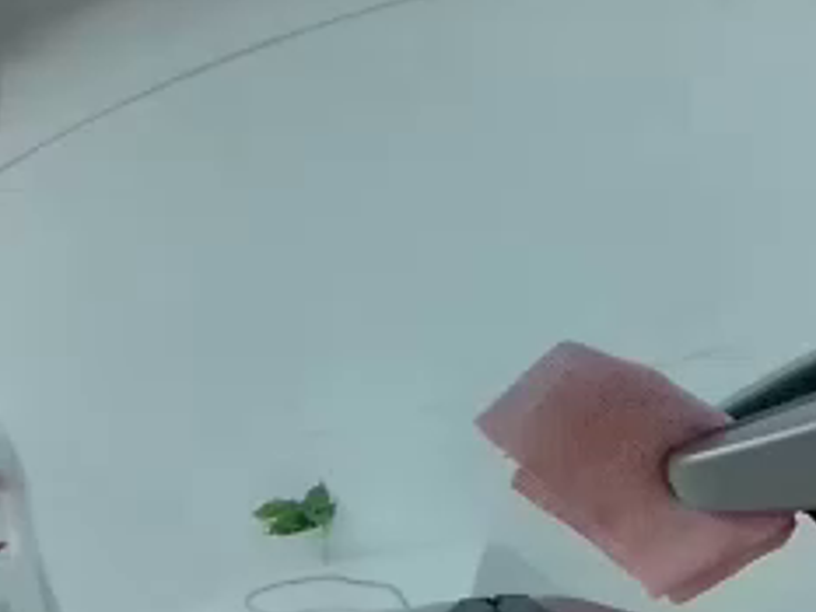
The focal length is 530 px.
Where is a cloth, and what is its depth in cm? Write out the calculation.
Pixel: (593, 428)
Edges: (589, 537), (696, 398)
Size in the image = √((696 - 589)² + (537 - 398)²) = 175 px
Physical size ≈ 7.1 cm
Depth = focal length · physical size / size in the image = 530 · 7.1 / 175 = 21.5 cm
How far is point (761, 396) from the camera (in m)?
0.210
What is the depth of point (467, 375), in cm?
124.5
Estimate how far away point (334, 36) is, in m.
1.342
